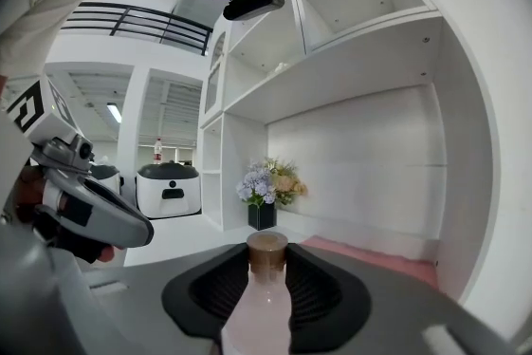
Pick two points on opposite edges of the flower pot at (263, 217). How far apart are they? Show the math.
Physical span ≈ 11.6 cm
Opposite edges: (248, 217), (275, 217)
Apparent span = 275 - 248 = 27 px
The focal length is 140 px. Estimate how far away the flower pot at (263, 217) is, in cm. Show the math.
Distance = focal length · physical span / apparent span = 140 · 11.6 / 27 = 60.1 cm
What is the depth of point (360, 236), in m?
0.38
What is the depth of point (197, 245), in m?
0.43
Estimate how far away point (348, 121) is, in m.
0.43
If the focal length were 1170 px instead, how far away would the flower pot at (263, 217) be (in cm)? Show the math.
Distance = focal length · physical span / apparent span = 1170 · 11.6 / 27 = 502.7 cm
